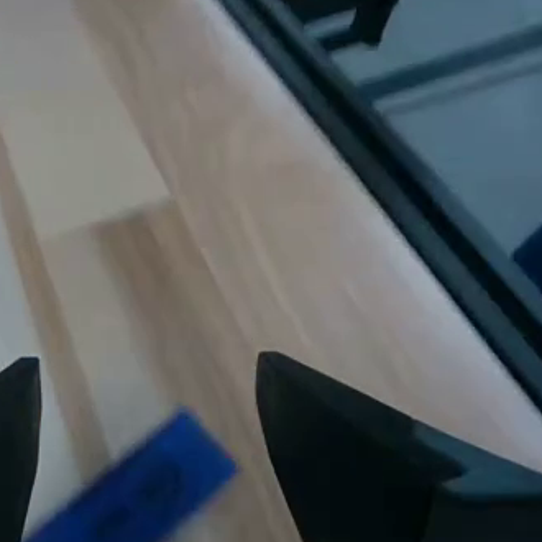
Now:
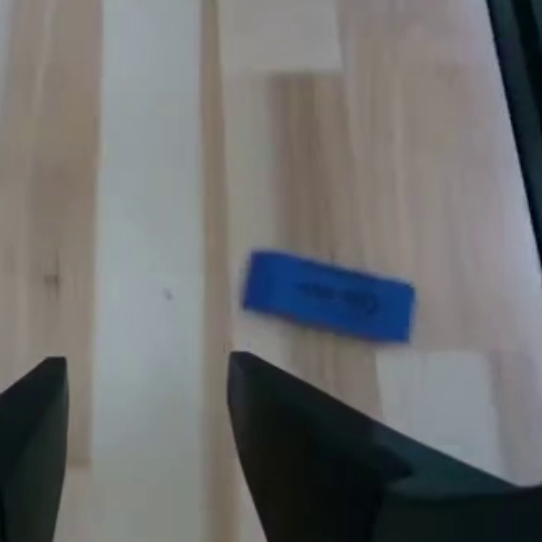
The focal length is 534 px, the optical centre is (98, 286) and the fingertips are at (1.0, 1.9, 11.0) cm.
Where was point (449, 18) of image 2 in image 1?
[261, 120]
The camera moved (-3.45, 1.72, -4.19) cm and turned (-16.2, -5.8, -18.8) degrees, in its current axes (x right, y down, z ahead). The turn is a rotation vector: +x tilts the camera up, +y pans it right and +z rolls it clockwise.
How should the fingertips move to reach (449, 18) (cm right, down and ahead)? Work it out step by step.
Match in image 1: (261, 120)
Lens distortion: small, but there's too little parallax to triangulate reliably
Estimated depth ≈ 19.1 cm
Right of the camera ≈ 12.7 cm
Down from the camera ≈ -9.7 cm
From the fingertips = (right, down, depth) - fingertips = (12.7, -9.7, 19.1) - (1.0, 1.9, 11.0) = (11.7, -11.6, 8.1) cm
Between the fingers? no
